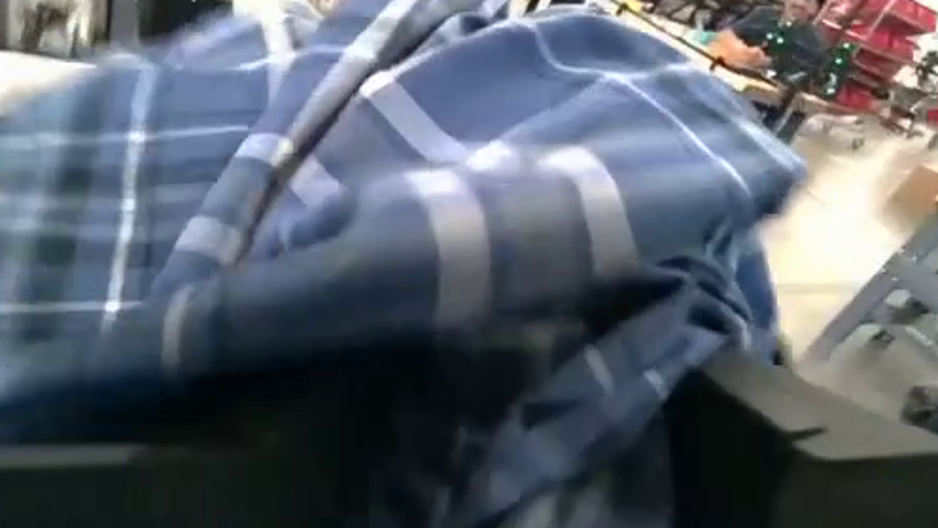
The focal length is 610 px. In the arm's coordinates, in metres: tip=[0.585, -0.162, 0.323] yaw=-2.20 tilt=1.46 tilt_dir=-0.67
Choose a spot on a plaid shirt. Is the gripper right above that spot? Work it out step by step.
Plaid shirt: pixel (583, 316)
Spot straight below the gripper: (486, 326)
Error right in the image ≈ 0.002 m
Error up in the image ≈ -0.026 m
Image right, in the arm's axes = (cos(yaw), sin(yaw)) = (cos(-2.20), sin(-2.20)) = (-0.589, -0.808)
Image up, in the arm's axes = (-sin(yaw), cos(yaw)) = (0.808, -0.589)
Move = error right · image right + error up · image up = 0.002 · (-0.589, -0.808) + (-0.026) · (0.808, -0.589) = (-0.022, 0.014) m
Goal = tip + move = (0.585, -0.162) + (-0.022, 0.014) = (0.563, -0.148) m
Length of the move = √((-0.022)² + 0.014²) = 0.026 m
Lined up (within 0.02 m)? 0.026 ≥ 0.02, so no
